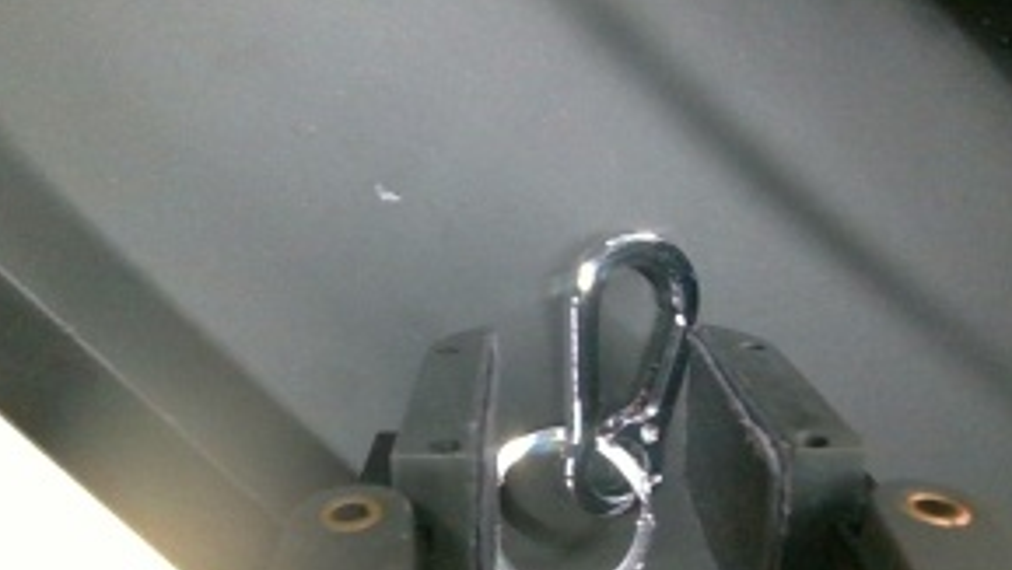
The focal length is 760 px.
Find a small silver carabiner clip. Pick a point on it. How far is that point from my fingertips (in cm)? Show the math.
Where the fingertips would meet: at (587, 390), depth ≈ 11.2 cm
Small silver carabiner clip: at (635, 424), depth ≈ 13.6 cm
Ahead = object depth - fingertip depth = 13.6 - 11.2 = 2.4 cm
Right of the fingertips ≈ 1.0 cm
Down from the fingertips ≈ 0.8 cm
Distance = √(ahead² + right² + down²) = √(2.4² + 1.0² + 0.8²) = 2.7 cm
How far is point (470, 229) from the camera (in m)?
0.133
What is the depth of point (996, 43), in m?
0.130
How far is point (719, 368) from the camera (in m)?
0.092
